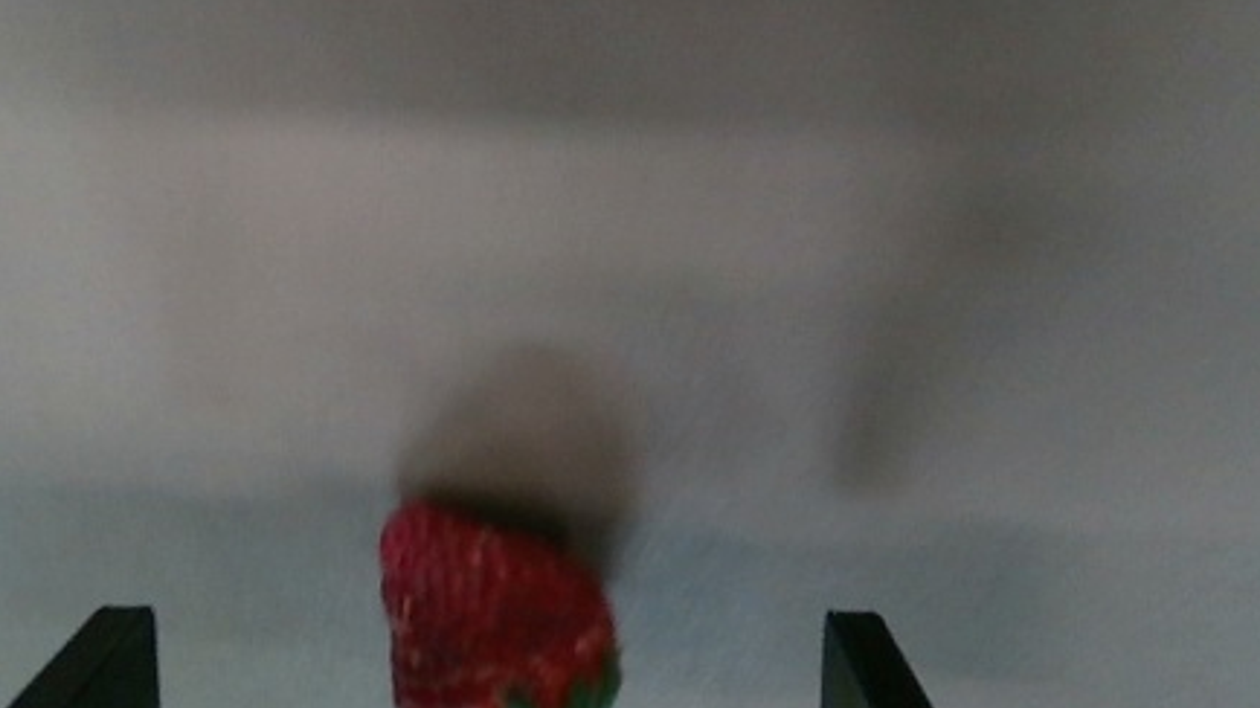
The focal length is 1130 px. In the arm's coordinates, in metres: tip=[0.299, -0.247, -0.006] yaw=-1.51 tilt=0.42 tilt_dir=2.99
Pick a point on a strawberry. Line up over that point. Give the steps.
Strawberry: pixel (492, 642)
Going straight down, the gripper lands at: (493, 635)
Offset right in the image ≈ 0.002 m
Offset up in the image ≈ 0.009 m
Image right, in the arm's axes = (cos(yaw), sin(yaw)) = (cos(-1.51), sin(-1.51)) = (0.061, -0.998)
Image up, in the arm's axes = (-sin(yaw), cos(yaw)) = (0.998, 0.061)
Move = offset right · image right + offset up · image up = 0.002 · (0.061, -0.998) + 0.009 · (0.998, 0.061) = (0.009, -0.001) m
New position = tip + move = (0.299, -0.247) + (0.009, -0.001) = (0.308, -0.248) m
Distance to move = √(0.009² + (-0.001)²) = 0.009 m
Lined up before moving (within 0.02 m)? 0.009 < 0.02, so yes
